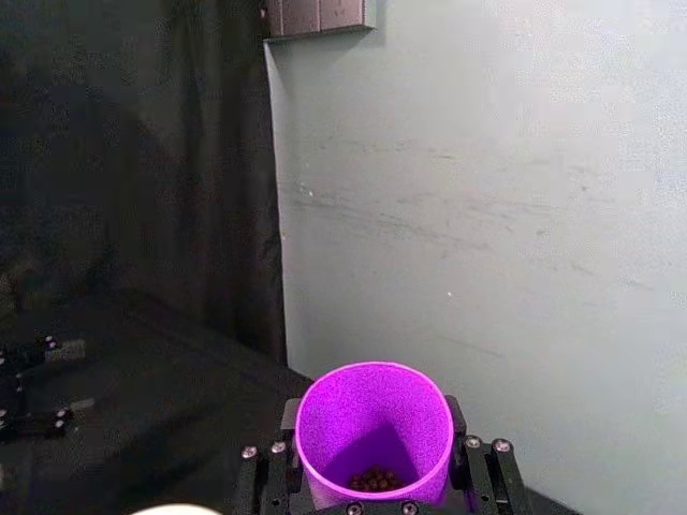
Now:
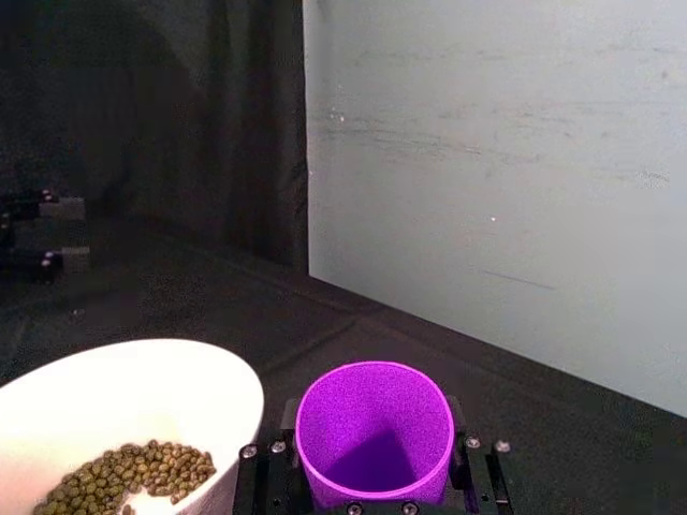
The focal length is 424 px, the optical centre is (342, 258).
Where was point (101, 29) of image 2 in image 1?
[79, 124]
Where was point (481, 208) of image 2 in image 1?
[438, 283]
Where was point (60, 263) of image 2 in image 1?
[70, 416]
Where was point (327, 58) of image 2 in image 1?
[295, 138]
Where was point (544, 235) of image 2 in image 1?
[493, 311]
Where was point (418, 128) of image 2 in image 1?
[380, 209]
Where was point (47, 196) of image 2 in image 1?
[51, 343]
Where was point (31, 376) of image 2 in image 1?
out of view
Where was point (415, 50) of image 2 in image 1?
[375, 142]
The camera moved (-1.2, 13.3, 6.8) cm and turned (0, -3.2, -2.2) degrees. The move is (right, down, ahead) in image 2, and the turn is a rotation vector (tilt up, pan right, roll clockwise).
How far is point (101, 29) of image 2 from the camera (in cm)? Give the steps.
In image 1: (79, 124)
Lens distortion: small
Without the rotation = (79, 124) rotated by (0, 3.2, 2.2) degrees = (116, 119)
Shift in y = 119 - 29 = 90 px
Pixels from centre = 119 - 258 = -139 px
Depth = (focal length * move down - pixels from centre * move ahead) / shift = (424 * 13.3 - (-139) * 6.8) / 90 = (5639.2 - (-945.2)) / 90 = 6584.4 / 90 = 73.2 cm
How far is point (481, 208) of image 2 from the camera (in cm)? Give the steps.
In image 1: (438, 283)
Lens distortion: small
Without the rotation = (438, 283) rotated by (0, 3.2, 2.2) degrees = (462, 288)
Shift in y = 288 - 208 = 80 px
Pixels from centre = 288 - 258 = 30 px
Depth = (focal length * move down - pixels from centre * move ahead) / shift = (424 * 13.3 - 30 * 6.8) / 80 = (5639.2 - 204) / 80 = 5435.2 / 80 = 67.9 cm
